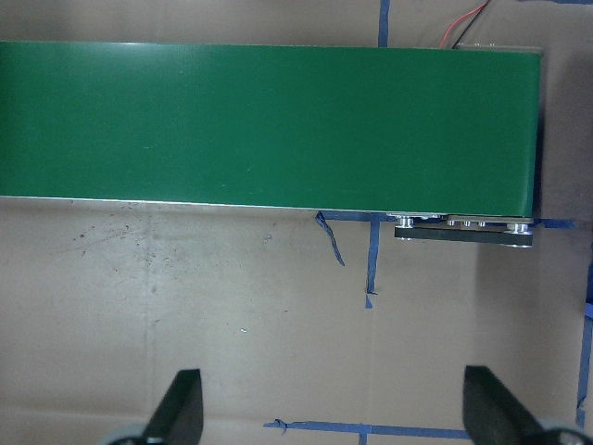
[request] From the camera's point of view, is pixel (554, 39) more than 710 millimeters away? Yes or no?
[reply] No
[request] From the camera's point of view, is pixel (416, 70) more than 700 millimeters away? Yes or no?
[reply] No
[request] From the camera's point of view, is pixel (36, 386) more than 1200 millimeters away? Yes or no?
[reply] No
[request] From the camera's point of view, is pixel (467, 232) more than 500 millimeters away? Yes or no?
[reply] No
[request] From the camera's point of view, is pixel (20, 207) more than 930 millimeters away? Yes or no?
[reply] No
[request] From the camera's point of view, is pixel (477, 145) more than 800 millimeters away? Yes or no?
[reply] No
